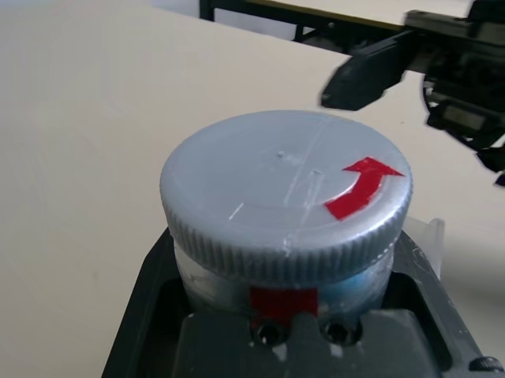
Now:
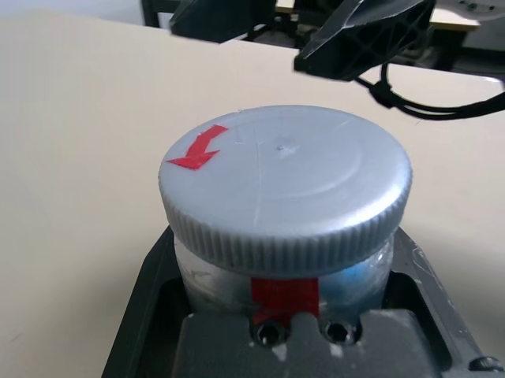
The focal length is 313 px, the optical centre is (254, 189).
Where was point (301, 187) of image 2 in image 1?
moved
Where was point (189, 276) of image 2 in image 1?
on the gripper
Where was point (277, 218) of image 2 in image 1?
moved
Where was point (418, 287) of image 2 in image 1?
on the gripper
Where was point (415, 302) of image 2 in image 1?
on the gripper
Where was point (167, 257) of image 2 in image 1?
on the gripper
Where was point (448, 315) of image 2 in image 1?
on the gripper
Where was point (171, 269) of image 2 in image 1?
on the gripper
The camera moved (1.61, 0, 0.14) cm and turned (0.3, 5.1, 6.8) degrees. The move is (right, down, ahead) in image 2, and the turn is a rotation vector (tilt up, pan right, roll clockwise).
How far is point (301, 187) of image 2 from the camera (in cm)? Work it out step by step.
Match in image 1: it moved, so can't triangulate
Depth ~ 6.7 cm
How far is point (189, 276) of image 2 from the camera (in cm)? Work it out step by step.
Match in image 1: it moves with the camera, so can't triangulate
Depth ~ 7.8 cm
